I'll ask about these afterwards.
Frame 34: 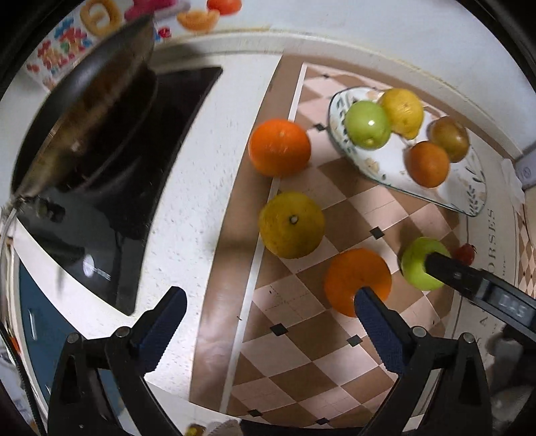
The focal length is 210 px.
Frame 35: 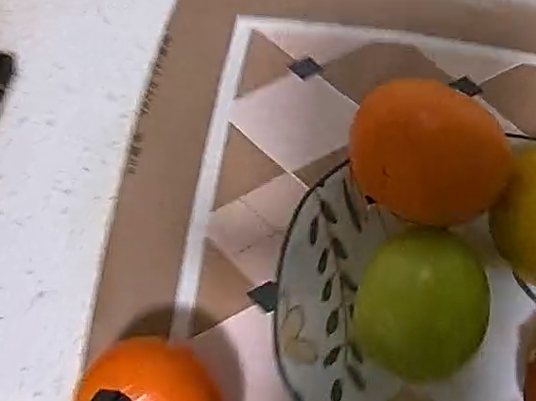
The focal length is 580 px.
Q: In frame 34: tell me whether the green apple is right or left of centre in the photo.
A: right
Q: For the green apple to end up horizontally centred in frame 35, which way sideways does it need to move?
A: left
